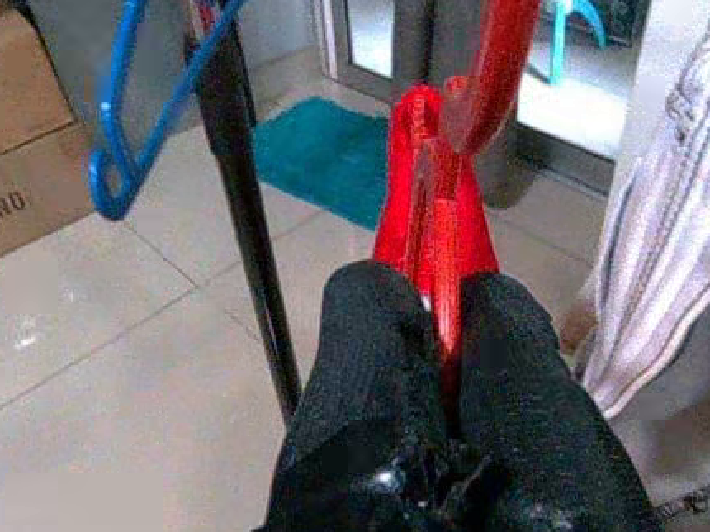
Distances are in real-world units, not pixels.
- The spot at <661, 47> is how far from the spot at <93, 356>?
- 38.6 inches.
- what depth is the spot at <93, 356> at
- 45.2 inches.
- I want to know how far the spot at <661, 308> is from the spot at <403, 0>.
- 40.1 inches.
